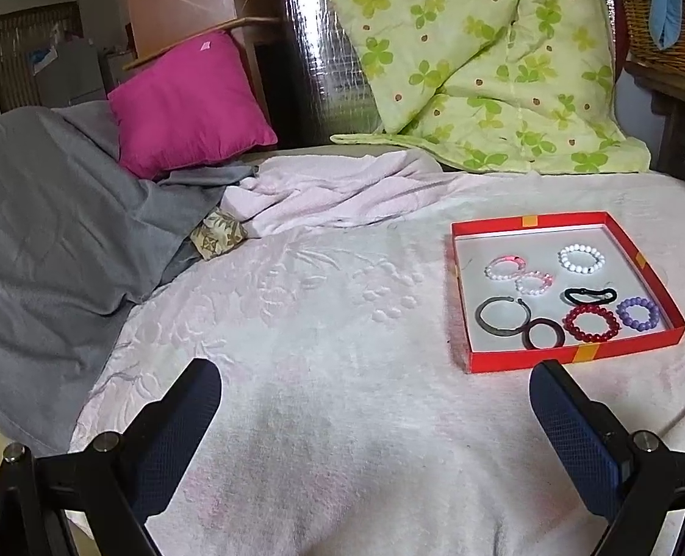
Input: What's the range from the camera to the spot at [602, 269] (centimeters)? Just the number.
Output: 42.1
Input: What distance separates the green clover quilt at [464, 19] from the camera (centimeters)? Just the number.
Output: 77.1
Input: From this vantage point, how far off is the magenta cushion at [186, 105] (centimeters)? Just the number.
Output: 75.9
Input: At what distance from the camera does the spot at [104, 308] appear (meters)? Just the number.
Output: 0.569
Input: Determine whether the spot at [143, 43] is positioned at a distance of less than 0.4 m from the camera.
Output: No
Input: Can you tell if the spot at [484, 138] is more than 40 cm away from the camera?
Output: Yes
